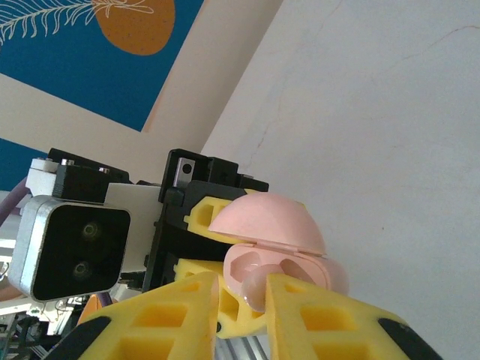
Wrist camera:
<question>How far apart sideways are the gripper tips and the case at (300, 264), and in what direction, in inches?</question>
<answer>right by 0.8</answer>
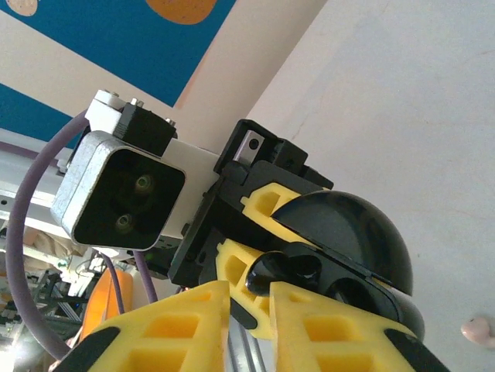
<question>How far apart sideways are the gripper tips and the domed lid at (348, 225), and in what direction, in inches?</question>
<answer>right by 1.0</answer>
